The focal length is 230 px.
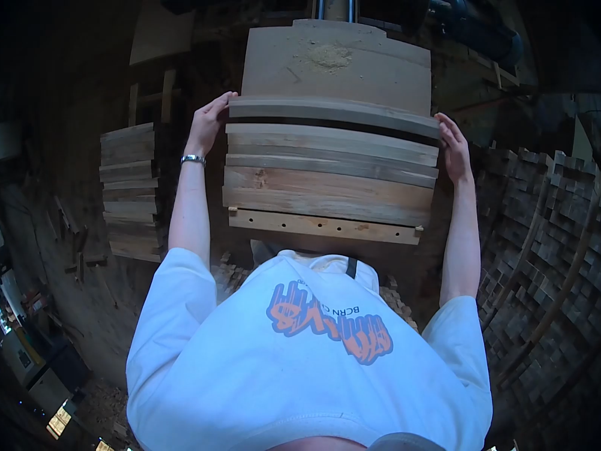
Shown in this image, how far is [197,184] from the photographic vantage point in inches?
15.32

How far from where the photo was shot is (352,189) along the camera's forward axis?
472mm

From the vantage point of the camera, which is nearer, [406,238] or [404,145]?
[404,145]

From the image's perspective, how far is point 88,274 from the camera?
1.598 meters

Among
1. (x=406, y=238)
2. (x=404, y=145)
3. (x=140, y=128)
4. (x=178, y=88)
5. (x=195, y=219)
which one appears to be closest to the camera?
(x=195, y=219)

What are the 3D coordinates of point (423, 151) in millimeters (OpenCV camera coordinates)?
(264, -160, 428)

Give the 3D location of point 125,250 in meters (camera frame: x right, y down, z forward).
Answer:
(-0.999, 0.141, 1.034)

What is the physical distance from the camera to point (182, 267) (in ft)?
1.027

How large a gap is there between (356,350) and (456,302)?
8.13 inches

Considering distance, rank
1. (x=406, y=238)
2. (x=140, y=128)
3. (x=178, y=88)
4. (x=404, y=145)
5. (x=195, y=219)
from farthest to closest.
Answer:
(x=178, y=88) → (x=140, y=128) → (x=406, y=238) → (x=404, y=145) → (x=195, y=219)

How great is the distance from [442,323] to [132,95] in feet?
5.759

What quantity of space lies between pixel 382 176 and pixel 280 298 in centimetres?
32.6

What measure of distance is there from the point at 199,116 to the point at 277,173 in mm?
205

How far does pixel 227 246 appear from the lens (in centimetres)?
142.7

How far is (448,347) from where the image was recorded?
0.779 feet

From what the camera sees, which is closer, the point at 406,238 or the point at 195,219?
the point at 195,219

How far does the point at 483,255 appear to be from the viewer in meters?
0.881

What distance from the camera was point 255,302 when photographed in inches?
11.73

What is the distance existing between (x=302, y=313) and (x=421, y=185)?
0.378m

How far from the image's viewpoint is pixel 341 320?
1.032 ft

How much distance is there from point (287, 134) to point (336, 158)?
11.3 centimetres

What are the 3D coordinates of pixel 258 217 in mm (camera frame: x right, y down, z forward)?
(-92, -18, 509)

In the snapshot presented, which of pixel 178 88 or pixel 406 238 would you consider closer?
pixel 406 238
